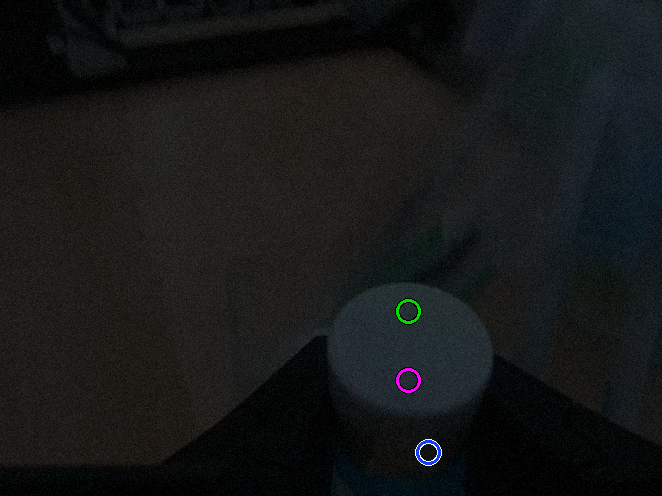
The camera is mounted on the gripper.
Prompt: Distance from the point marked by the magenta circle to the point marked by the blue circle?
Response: ~1.2 cm.

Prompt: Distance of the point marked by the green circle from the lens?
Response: ~8.2 cm.

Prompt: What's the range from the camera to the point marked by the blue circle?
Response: ~7.6 cm.

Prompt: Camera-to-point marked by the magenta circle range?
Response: ~7.4 cm.

